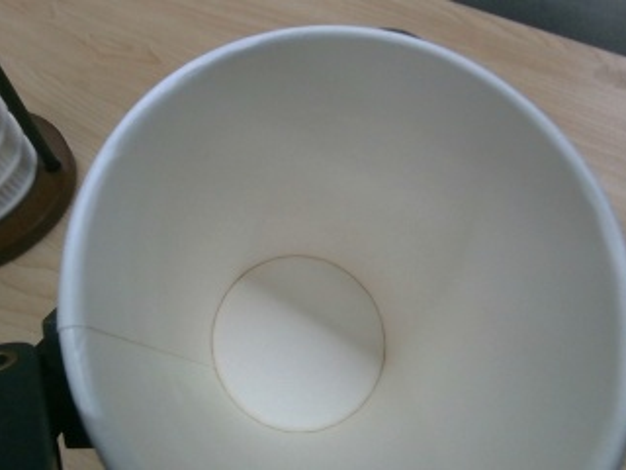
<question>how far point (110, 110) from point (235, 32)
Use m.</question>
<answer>0.113 metres</answer>
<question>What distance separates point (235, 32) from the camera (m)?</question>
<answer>0.309 metres</answer>
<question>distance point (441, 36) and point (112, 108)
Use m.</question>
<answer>0.244 metres</answer>
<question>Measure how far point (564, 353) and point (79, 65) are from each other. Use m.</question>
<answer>0.315 metres</answer>
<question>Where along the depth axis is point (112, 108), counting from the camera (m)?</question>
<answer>0.258 metres</answer>
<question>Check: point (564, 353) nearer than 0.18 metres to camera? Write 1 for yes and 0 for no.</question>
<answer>1</answer>
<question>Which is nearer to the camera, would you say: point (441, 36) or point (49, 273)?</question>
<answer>point (49, 273)</answer>
